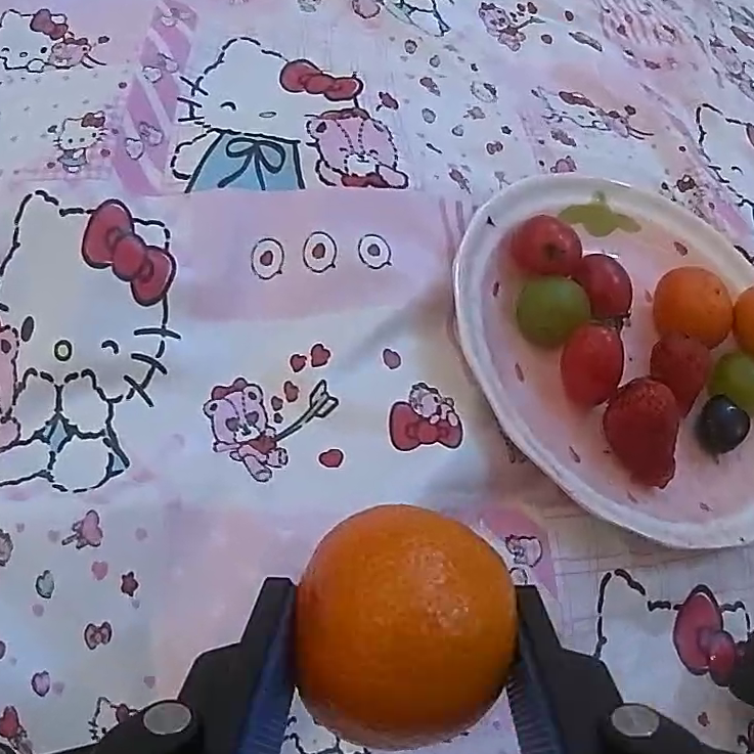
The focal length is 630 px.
the orange seen at (407, 622) width (inches): 1.5
farther from viewpoint the orange seen at (407, 622) vs the sheet seen at (106, 321): sheet
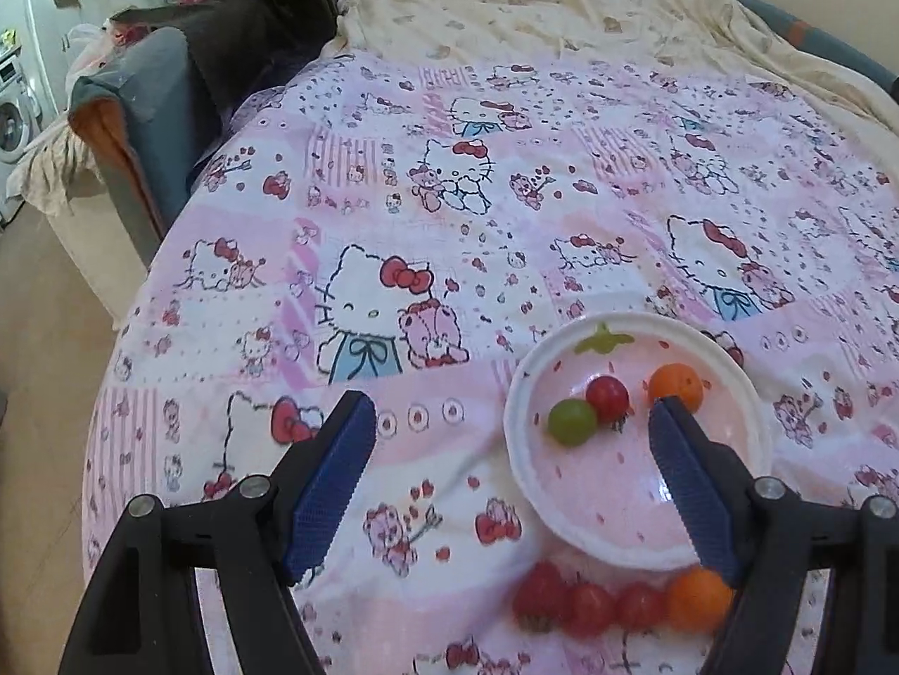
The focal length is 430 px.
the green grape seen at (572, 419) width (inches): 1.2
farther from viewpoint the pink cartoon-print sheet seen at (380, 226) vs the plate seen at (603, 496): pink cartoon-print sheet
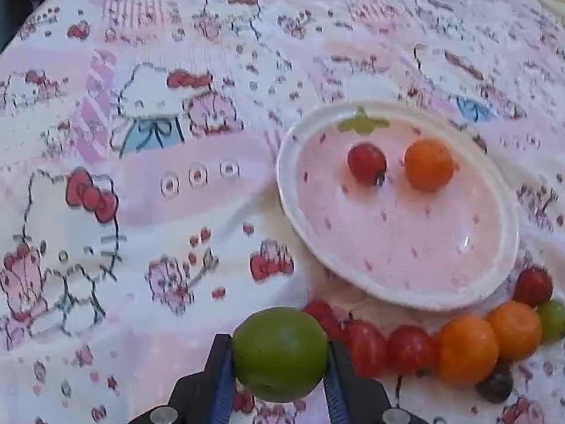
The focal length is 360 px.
the fruit seen at (280, 345) width (inches): 1.1
farther from viewpoint the fruit seen at (280, 345) vs the Hello Kitty cloth seen at (103, 222): Hello Kitty cloth
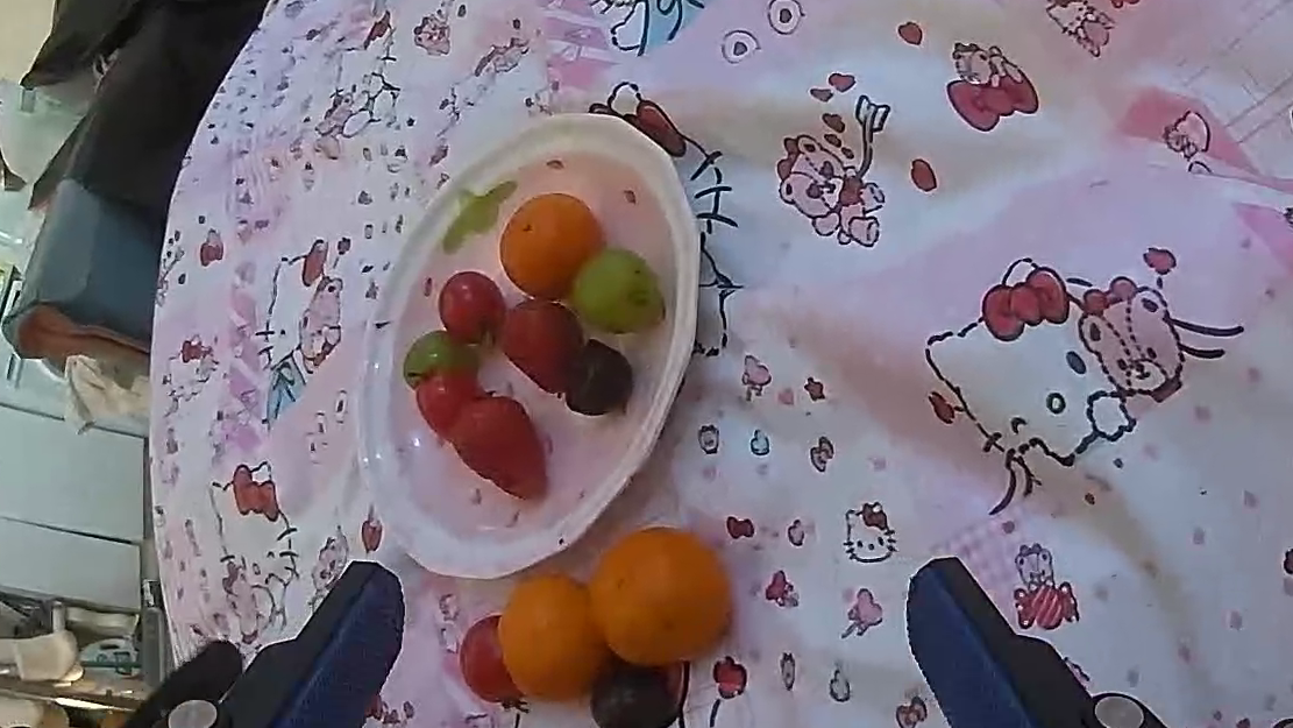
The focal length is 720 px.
the red fruit seen at (498, 444) width (inches): 1.5
farther from viewpoint the dark fruit seen at (602, 375) vs the large orange seen at (660, 586): dark fruit
